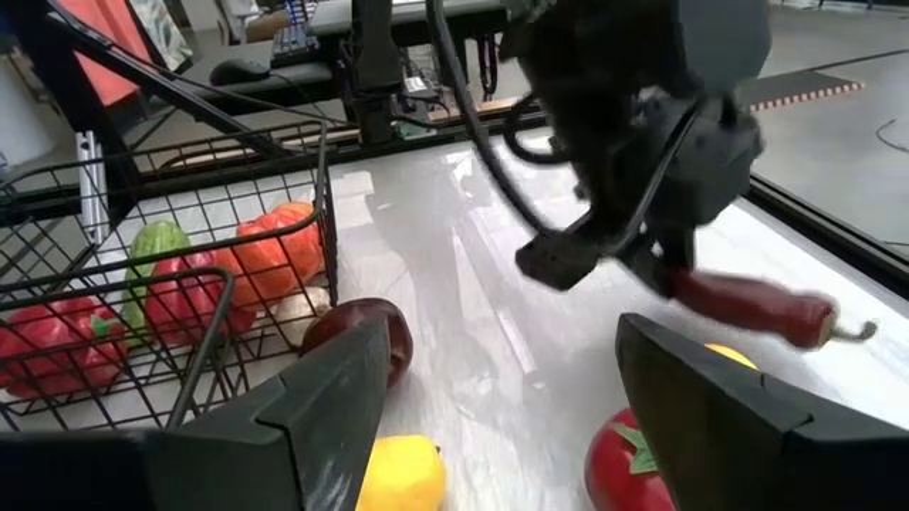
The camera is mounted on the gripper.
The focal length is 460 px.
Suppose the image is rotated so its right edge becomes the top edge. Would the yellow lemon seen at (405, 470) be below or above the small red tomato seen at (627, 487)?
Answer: below
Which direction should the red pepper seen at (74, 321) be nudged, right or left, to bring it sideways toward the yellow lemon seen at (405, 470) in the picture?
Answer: right
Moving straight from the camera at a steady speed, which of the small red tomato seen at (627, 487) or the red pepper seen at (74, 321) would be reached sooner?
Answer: the small red tomato
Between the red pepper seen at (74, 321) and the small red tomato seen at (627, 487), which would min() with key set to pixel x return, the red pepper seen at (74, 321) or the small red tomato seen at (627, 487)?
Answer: the red pepper
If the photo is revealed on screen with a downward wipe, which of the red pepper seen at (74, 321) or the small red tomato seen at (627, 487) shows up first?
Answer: the red pepper
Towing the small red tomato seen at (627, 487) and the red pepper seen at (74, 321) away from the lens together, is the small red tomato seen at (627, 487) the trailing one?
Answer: yes
